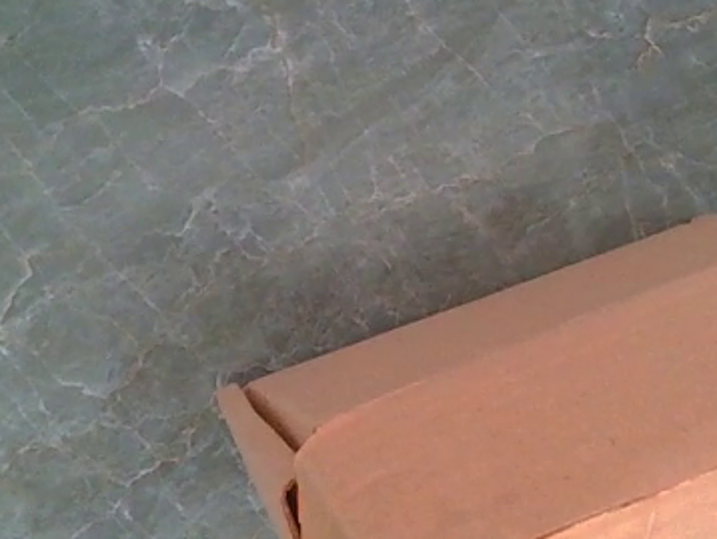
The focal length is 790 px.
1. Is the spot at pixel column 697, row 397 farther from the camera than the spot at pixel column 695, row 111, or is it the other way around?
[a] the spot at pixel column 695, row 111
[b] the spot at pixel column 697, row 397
a
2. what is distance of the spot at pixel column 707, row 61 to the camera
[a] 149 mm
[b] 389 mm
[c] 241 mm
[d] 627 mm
c
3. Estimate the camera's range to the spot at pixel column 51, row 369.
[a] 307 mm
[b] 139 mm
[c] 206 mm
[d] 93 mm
c
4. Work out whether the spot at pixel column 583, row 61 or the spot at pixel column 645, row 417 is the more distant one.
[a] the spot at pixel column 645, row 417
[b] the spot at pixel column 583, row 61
b
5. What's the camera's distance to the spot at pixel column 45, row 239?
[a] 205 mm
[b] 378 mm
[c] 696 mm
a
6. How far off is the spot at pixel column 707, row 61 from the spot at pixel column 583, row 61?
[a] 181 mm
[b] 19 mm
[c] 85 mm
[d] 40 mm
d
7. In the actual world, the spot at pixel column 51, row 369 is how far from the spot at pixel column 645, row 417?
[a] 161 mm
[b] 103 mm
a
